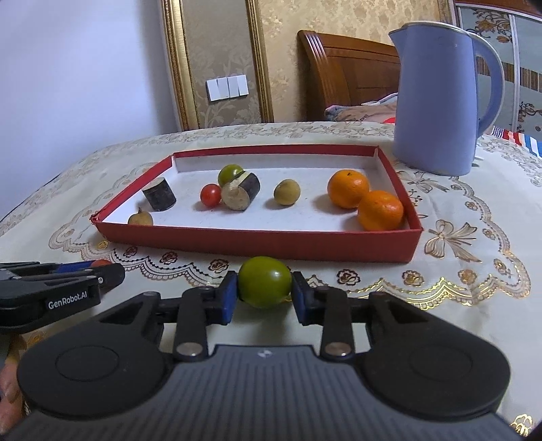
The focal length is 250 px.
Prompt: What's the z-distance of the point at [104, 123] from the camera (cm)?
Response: 82.8 centimetres.

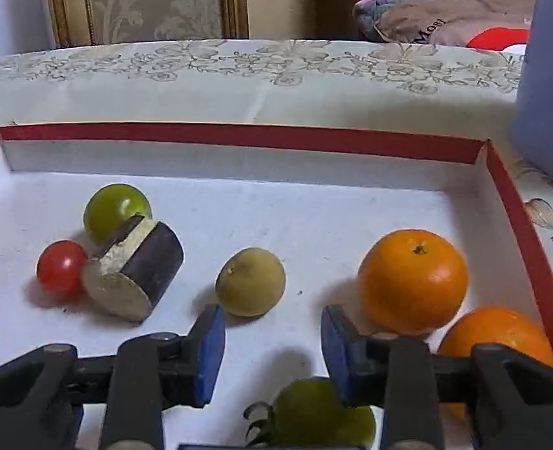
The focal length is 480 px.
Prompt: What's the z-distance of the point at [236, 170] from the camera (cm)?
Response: 28.0 centimetres.

